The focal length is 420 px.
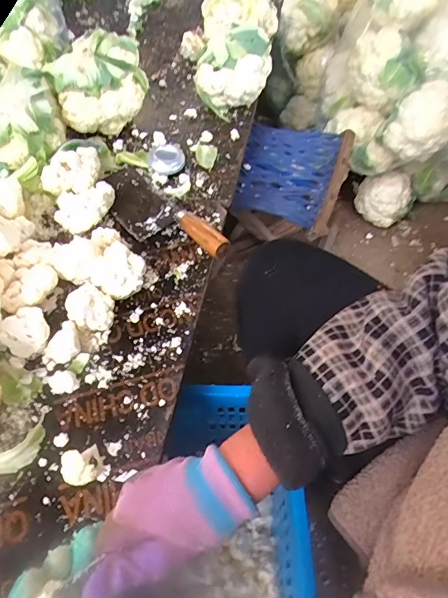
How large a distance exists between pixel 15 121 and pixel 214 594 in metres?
0.778

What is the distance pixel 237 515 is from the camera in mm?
312

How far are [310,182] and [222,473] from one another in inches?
28.12

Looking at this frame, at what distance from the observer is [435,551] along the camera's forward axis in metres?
0.228

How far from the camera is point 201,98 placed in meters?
0.940

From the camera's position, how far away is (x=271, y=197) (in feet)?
2.862

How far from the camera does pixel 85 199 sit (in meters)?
0.658

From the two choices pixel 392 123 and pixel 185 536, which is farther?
pixel 392 123

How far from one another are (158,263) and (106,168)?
26.7 cm

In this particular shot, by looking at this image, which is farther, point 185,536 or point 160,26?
point 160,26

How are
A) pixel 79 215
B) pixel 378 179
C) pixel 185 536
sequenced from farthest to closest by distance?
pixel 378 179 → pixel 79 215 → pixel 185 536

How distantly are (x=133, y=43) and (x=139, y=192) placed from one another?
32.7 centimetres

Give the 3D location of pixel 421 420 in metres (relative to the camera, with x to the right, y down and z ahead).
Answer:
(0.166, 0.102, 0.355)

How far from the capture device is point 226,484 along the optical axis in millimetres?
320

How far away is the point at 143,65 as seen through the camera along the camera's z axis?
111.2 cm

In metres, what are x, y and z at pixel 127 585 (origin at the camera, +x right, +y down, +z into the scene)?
(-0.068, 0.204, 0.300)

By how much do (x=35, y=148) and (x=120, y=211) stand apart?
0.616ft

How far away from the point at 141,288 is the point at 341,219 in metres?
0.822

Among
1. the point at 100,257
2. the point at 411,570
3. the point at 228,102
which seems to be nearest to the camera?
the point at 411,570

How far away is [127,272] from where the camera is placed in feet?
1.861

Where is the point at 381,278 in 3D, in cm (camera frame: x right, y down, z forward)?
(42.6, -5.6, 113.8)

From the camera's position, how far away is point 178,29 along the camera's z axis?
1.226 metres

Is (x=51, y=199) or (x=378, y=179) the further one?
(x=378, y=179)
